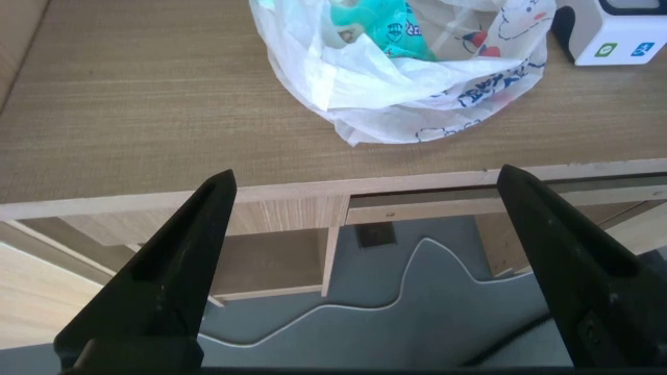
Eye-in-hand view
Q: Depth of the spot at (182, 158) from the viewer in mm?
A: 290 mm.
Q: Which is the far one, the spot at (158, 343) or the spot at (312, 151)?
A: The spot at (312, 151).
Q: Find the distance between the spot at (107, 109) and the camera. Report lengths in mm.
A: 308 mm.
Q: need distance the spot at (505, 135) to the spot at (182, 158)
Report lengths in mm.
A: 304 mm.
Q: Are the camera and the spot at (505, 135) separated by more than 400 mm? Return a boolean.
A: False
